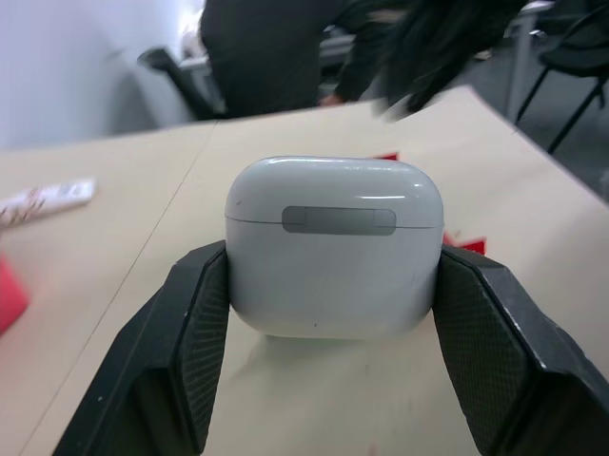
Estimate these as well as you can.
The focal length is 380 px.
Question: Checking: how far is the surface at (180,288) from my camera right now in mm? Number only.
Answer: 72

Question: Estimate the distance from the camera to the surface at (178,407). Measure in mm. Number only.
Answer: 61

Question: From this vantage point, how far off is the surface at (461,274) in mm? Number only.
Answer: 81

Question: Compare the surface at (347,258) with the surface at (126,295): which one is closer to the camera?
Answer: surface at (347,258)

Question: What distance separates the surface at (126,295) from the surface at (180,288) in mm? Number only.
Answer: 278

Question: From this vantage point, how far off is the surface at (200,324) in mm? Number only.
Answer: 69

